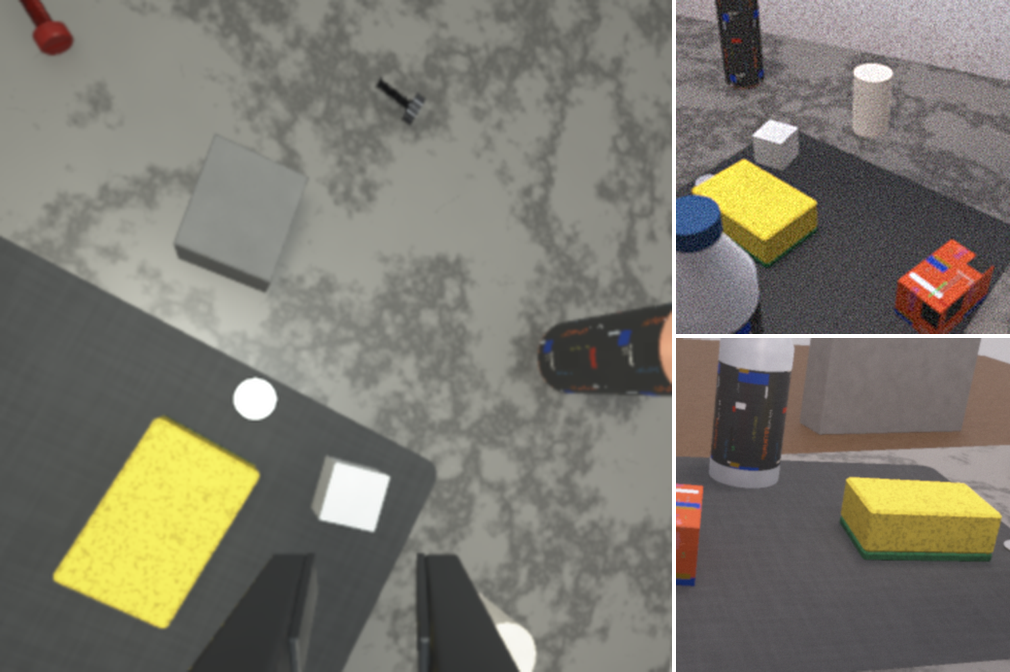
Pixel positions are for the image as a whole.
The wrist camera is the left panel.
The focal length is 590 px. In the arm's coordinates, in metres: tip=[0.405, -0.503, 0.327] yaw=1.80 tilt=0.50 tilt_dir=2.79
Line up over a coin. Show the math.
Coin: at (254, 397)
Where the gripper would land: (265, 440)
Error right in the picture ≈ -0.007 m
Error up in the picture ≈ 0.027 m
Picture right, in the arm's axes = (cos(yaw), sin(yaw)) = (cos(1.80), sin(1.80)) = (-0.227, 0.974)
Picture up, in the arm's axes = (-sin(yaw), cos(yaw)) = (-0.974, -0.227)
Move = error right × picture right + error up × picture up = -0.007 × (-0.227, 0.974) + 0.027 × (-0.974, -0.227) = (-0.025, -0.013) m
Target = tip + move = (0.405, -0.503) + (-0.025, -0.013) = (0.380, -0.516) m
Distance to move = √((-0.025)² + (-0.013)²) = 0.028 m
Lined up before the move (within 0.02 m)? 0.028 ≥ 0.02, so no
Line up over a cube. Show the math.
Cube: at (350, 494)
Where the gripper would land: (265, 440)
Error right in the picture ≈ 0.048 m
Error up in the picture ≈ -0.030 m
Picture right, in the arm's axes = (cos(yaw), sin(yaw)) = (cos(1.80), sin(1.80)) = (-0.227, 0.974)
Picture up, in the arm's axes = (-sin(yaw), cos(yaw)) = (-0.974, -0.227)
Move = error right × picture right + error up × picture up = 0.048 × (-0.227, 0.974) + (-0.030) × (-0.974, -0.227) = (0.018, 0.054) m
Target = tip + move = (0.405, -0.503) + (0.018, 0.054) = (0.423, -0.449) m
Distance to move = √(0.018² + 0.054²) = 0.057 m
Lined up before the move (within 0.02 m)? 0.057 ≥ 0.02, so no
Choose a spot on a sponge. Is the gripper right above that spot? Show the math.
Sponge: at (158, 522)
Where the gripper would land: (265, 440)
Error right in the picture ≈ -0.059 m
Error up in the picture ≈ -0.041 m
Picture right, in the arm's axes = (cos(yaw), sin(yaw)) = (cos(1.80), sin(1.80)) = (-0.227, 0.974)
Picture up, in the arm's axes = (-sin(yaw), cos(yaw)) = (-0.974, -0.227)
Move = error right × picture right + error up × picture up = -0.059 × (-0.227, 0.974) + (-0.041) × (-0.974, -0.227) = (0.053, -0.048) m
Target = tip + move = (0.405, -0.503) + (0.053, -0.048) = (0.458, -0.551) m
Distance to move = √(0.053² + (-0.048)²) = 0.072 m
Lined up (within 0.02 m)? 0.072 ≥ 0.02, so no
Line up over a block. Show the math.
Block: at (238, 213)
Where the gripper would land: (265, 440)
Error right in the picture ≈ -0.017 m
Error up in the picture ≈ 0.129 m
Picture right, in the arm's axes = (cos(yaw), sin(yaw)) = (cos(1.80), sin(1.80)) = (-0.227, 0.974)
Picture up, in the arm's axes = (-sin(yaw), cos(yaw)) = (-0.974, -0.227)
Move = error right × picture right + error up × picture up = -0.017 × (-0.227, 0.974) + 0.129 × (-0.974, -0.227) = (-0.122, -0.046) m
Target = tip + move = (0.405, -0.503) + (-0.122, -0.046) = (0.283, -0.549) m
Distance to move = √((-0.122)² + (-0.046)²) = 0.130 m
Lined up before the move (within 0.02 m)? 0.130 ≥ 0.02, so no
